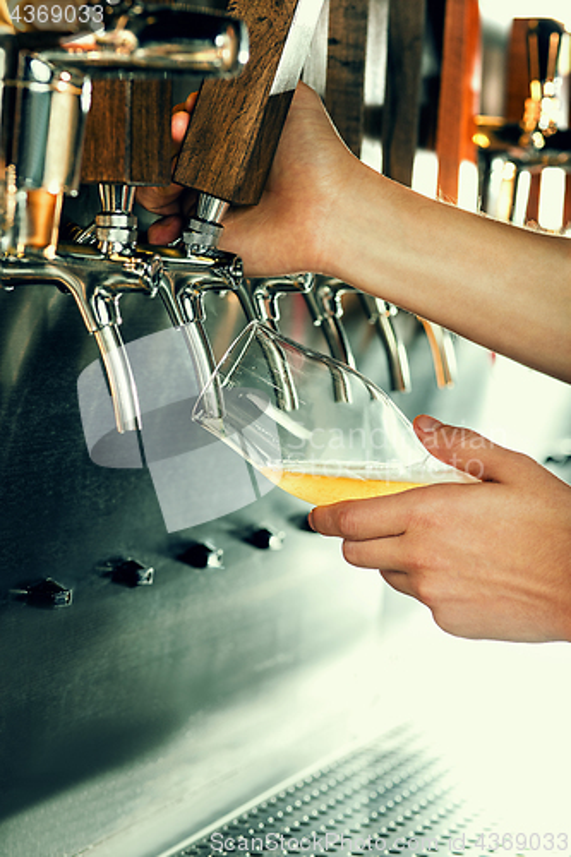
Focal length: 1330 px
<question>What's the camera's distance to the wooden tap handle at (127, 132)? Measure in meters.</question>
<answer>0.701 meters</answer>
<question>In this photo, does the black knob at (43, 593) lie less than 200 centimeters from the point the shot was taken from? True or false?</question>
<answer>true</answer>
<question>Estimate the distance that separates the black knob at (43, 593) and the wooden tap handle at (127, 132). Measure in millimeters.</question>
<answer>315 millimeters</answer>
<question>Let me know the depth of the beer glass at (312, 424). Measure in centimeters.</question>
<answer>74.7 centimeters</answer>
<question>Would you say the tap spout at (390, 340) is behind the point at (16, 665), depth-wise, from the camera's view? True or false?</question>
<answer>true</answer>
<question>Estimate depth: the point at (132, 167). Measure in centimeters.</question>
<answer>70.6 centimeters</answer>
